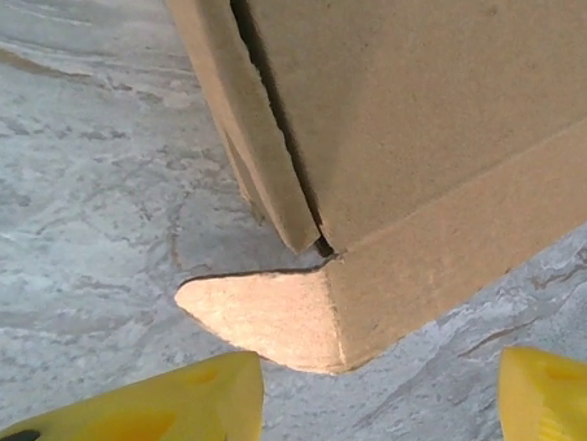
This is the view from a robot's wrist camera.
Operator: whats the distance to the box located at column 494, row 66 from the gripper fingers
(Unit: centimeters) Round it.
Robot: 7
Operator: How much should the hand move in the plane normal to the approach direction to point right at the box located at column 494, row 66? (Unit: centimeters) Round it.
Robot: 3 right, 5 up
